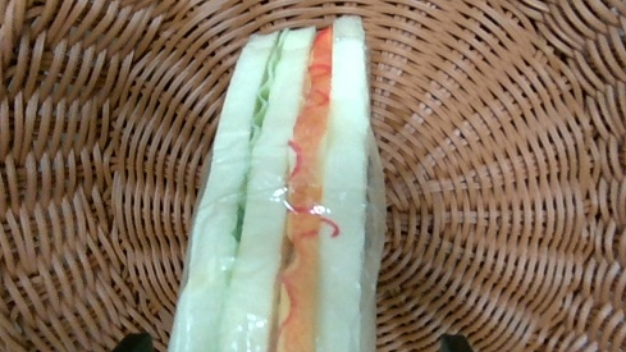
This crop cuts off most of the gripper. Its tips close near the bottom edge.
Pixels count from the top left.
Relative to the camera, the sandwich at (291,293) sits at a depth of 13.0cm.
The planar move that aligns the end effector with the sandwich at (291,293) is 0.0cm left and 2.9cm up.
